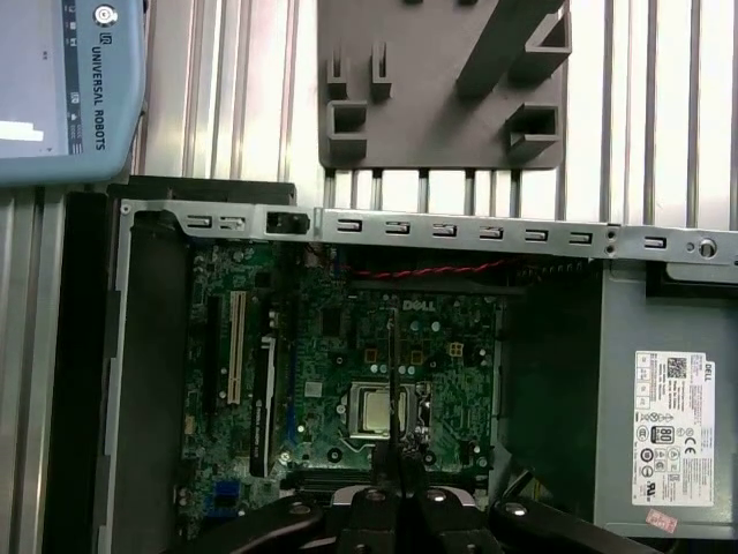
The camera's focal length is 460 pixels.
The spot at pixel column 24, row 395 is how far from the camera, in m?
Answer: around 0.356 meters
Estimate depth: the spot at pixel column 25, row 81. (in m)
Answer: around 0.344 meters
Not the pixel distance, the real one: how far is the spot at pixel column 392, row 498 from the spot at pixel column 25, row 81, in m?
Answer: around 0.410 meters
